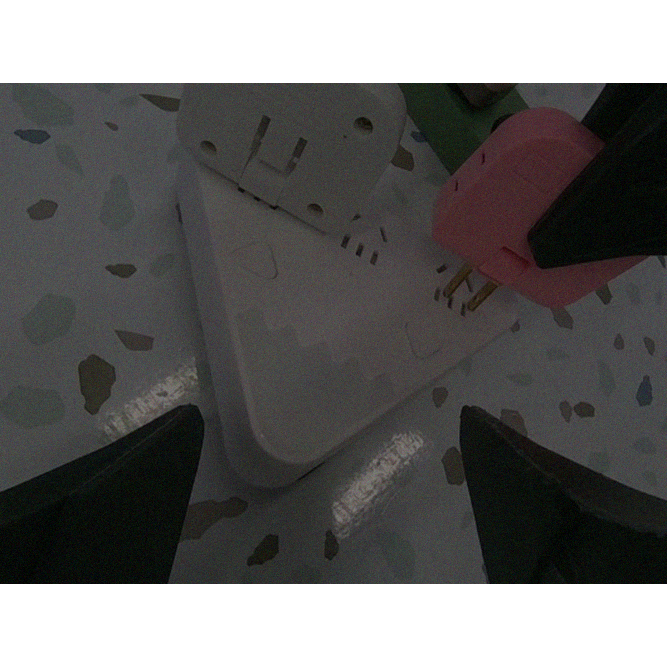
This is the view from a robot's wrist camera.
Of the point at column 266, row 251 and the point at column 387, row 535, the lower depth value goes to the point at column 266, row 251.
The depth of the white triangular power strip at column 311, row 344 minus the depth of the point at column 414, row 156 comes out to -4 in.
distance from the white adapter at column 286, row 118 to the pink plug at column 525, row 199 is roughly 3 in
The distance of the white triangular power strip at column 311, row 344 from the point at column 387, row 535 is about 3 in.
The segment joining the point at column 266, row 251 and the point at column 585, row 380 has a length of 7 in.
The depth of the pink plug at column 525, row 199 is 6 in.
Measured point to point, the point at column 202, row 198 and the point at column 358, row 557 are 6 in apart.
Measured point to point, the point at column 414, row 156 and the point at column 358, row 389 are 6 in apart.
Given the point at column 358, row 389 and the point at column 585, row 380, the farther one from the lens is the point at column 585, row 380.
